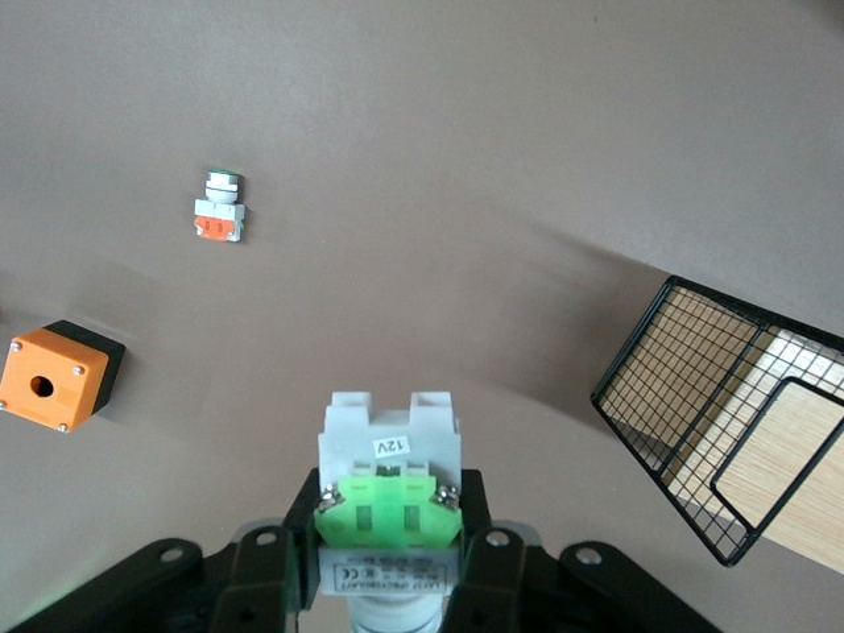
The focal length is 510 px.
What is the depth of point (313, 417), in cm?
55.7
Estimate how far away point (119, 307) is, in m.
0.52
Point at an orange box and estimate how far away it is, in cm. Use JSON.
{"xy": [53, 375], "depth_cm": 47.2}
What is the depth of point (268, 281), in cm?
51.5
